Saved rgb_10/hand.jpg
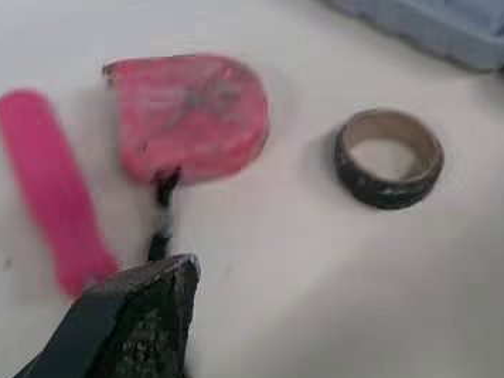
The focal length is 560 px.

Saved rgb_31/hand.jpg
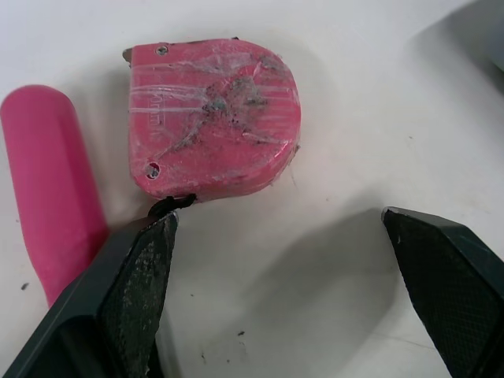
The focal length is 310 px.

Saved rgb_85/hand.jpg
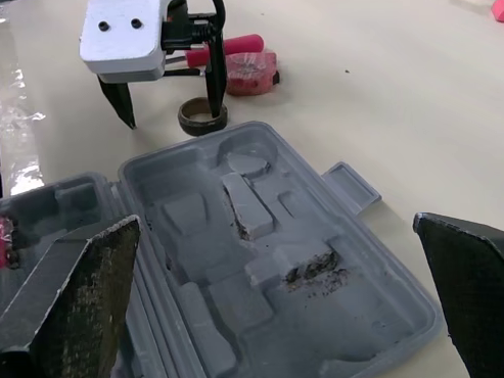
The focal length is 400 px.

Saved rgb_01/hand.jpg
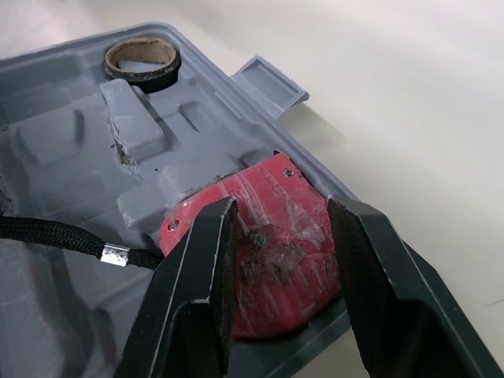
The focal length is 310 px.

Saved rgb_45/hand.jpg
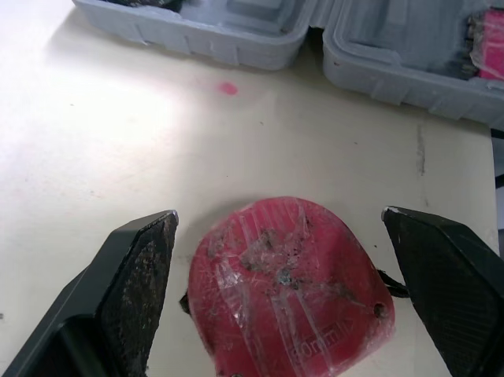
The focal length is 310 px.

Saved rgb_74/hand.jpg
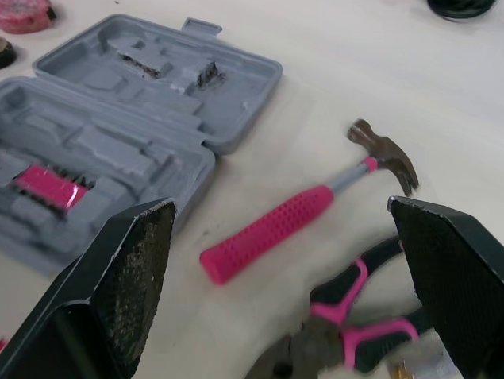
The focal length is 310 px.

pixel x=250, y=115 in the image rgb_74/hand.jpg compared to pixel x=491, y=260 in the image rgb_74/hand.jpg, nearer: pixel x=491, y=260 in the image rgb_74/hand.jpg
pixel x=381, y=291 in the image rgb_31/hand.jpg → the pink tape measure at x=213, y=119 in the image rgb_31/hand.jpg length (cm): 8
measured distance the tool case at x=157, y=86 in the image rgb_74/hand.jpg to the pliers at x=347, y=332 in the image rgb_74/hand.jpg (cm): 25
